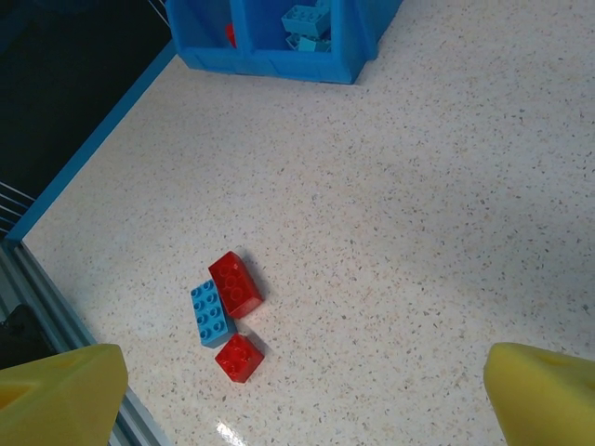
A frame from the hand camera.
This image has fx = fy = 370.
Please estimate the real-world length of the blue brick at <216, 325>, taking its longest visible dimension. 2.5 inches
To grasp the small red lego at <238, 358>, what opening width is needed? 1.4 inches
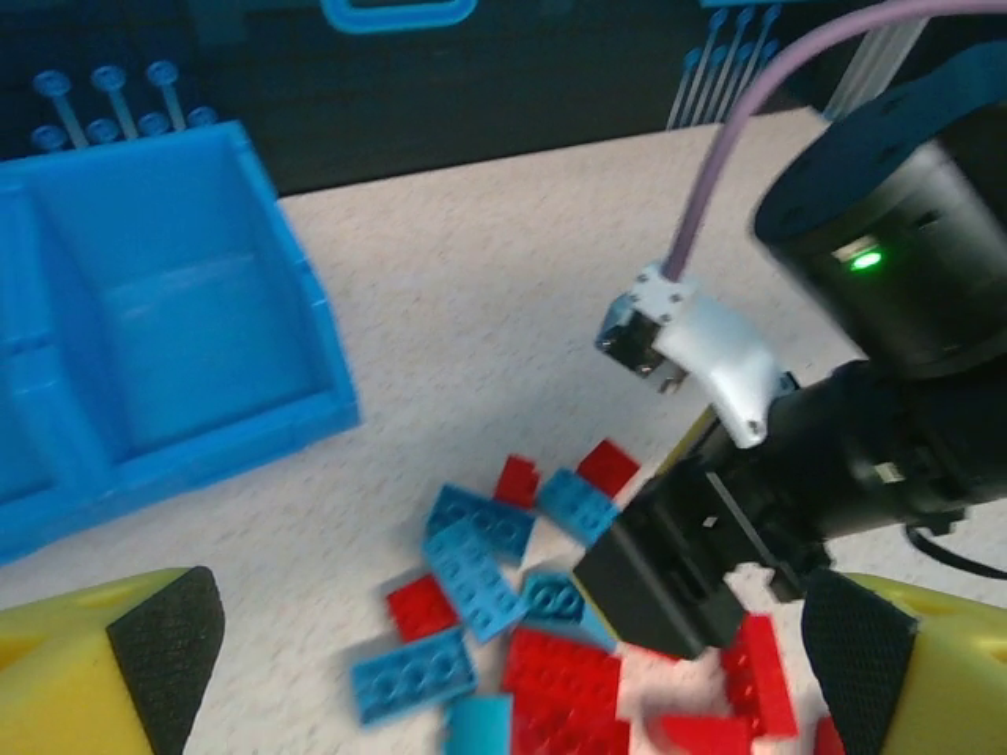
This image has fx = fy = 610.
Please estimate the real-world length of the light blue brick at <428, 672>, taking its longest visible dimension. 2.5 inches
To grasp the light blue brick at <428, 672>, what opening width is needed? 1.2 inches
